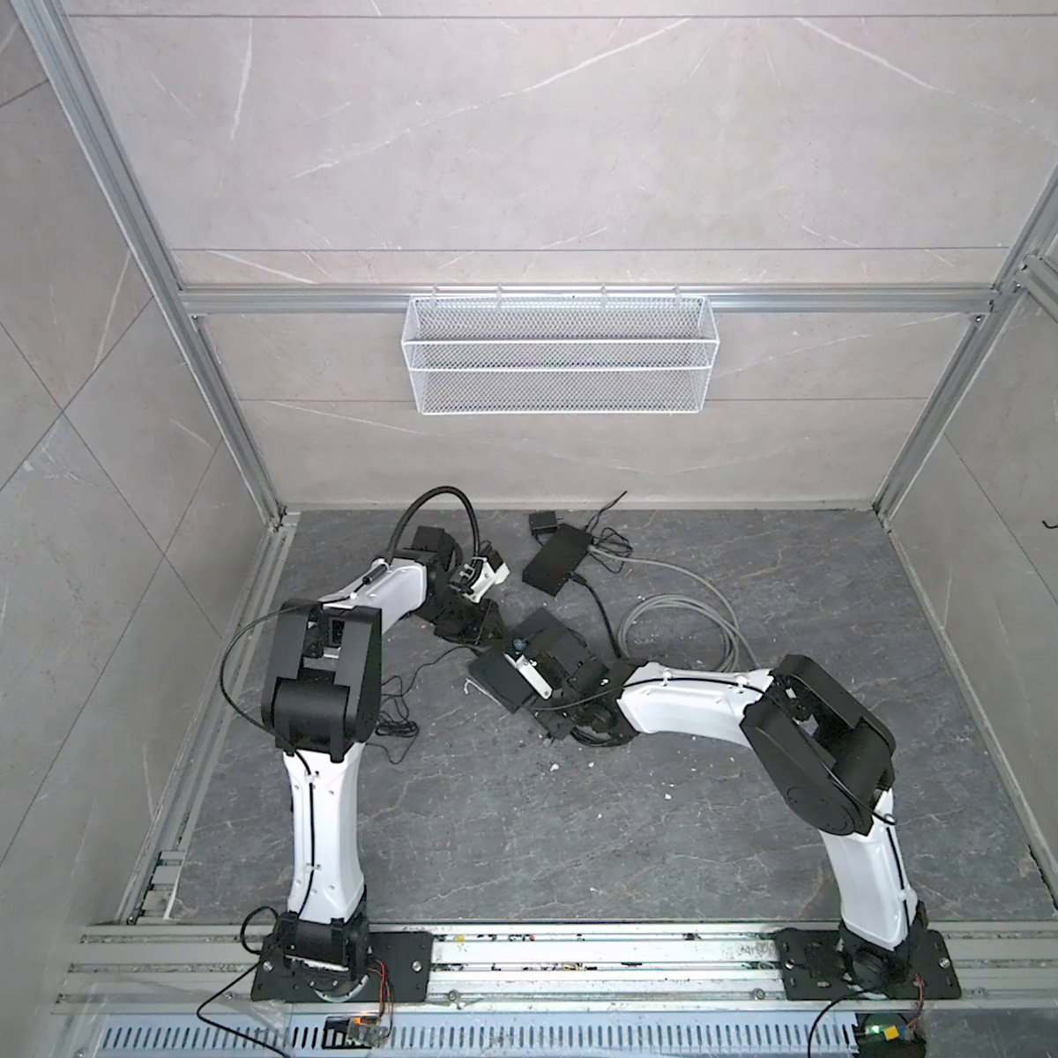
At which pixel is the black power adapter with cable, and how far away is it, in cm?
(542, 523), 121.8 cm
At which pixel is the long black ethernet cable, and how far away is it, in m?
(573, 574), 1.116 m
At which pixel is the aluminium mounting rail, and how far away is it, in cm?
(144, 964), 75.9 cm
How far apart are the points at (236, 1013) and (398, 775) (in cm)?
30.8
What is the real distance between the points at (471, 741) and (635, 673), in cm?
33.8
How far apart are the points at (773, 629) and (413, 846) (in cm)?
64.7
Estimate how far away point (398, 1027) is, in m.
0.71
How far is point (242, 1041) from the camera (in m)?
0.70
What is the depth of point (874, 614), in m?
1.09
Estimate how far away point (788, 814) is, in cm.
86.7
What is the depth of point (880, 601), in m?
1.10
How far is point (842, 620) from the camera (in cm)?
107.7
